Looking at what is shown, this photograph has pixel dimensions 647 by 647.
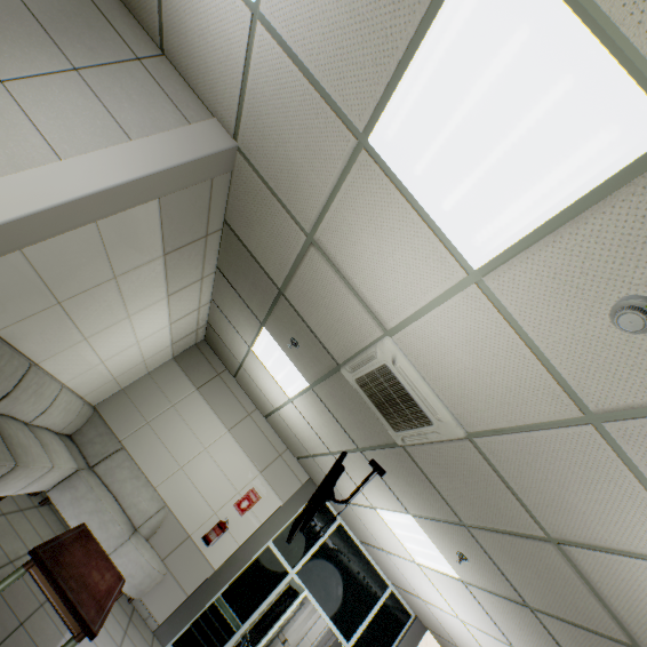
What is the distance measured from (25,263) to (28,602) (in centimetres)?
307

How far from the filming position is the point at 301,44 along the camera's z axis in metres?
2.07

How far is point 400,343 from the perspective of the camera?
2823 millimetres

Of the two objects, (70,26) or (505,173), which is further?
(70,26)

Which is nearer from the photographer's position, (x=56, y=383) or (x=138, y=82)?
(x=138, y=82)

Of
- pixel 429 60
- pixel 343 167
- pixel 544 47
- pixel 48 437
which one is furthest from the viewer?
pixel 48 437

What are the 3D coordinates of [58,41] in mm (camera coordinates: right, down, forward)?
(-1990, -2121, 2847)

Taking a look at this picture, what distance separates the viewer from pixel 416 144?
1868 millimetres

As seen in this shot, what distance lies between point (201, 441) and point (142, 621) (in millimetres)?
2663

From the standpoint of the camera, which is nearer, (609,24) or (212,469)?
(609,24)

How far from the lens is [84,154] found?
8.38 ft

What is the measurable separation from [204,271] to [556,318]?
4036 millimetres

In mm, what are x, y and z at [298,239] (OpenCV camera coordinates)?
(-202, -704, 3097)

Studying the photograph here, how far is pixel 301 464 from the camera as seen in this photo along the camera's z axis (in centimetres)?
720

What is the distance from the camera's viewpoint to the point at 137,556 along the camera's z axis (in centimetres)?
519

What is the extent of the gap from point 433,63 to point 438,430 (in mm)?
2475

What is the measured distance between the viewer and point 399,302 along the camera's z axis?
2.59 meters

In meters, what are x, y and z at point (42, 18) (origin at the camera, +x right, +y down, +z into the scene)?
(-2.13, -2.31, 2.87)

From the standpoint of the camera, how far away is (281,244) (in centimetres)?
334

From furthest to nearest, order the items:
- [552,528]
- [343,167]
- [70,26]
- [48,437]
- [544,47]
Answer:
[48,437] → [70,26] → [552,528] → [343,167] → [544,47]

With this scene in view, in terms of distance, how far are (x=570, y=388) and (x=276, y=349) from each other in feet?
11.4

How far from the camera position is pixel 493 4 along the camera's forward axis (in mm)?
1356

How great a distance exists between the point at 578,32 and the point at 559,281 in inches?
37.3
